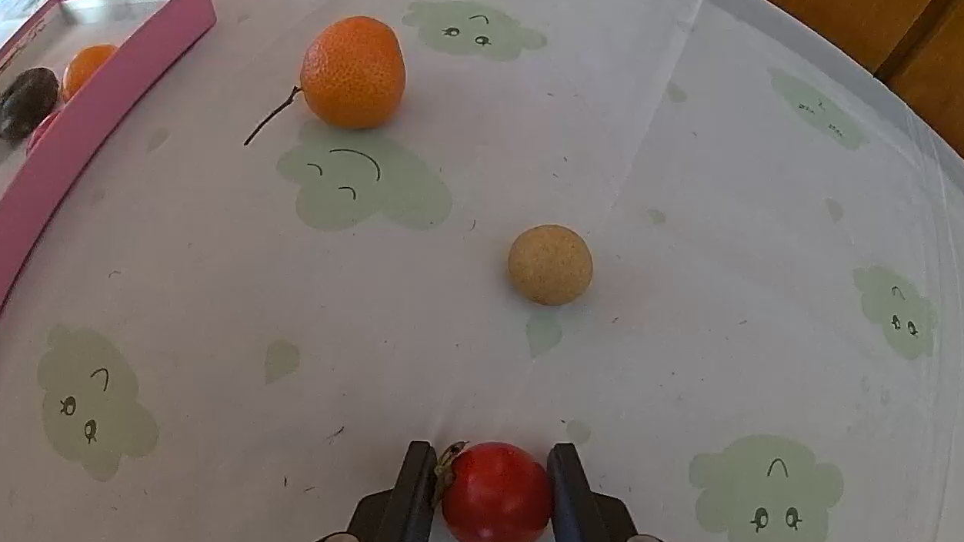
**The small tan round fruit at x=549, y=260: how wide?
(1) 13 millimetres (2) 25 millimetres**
2

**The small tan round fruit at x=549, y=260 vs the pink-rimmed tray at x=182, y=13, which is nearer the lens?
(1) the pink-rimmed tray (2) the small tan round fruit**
2

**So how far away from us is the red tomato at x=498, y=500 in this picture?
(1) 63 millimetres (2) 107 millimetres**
2

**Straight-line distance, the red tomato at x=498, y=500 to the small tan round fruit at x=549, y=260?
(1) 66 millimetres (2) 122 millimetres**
1

